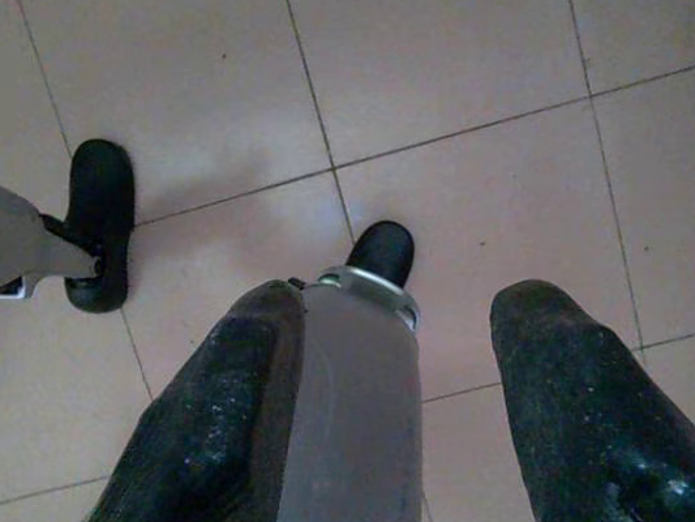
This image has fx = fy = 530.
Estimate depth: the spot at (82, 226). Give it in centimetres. Close to 61.7 cm.
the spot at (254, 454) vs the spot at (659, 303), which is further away The spot at (659, 303), by depth.
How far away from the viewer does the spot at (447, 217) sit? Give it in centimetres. Its depth is about 62.1 cm.
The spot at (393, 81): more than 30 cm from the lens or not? yes
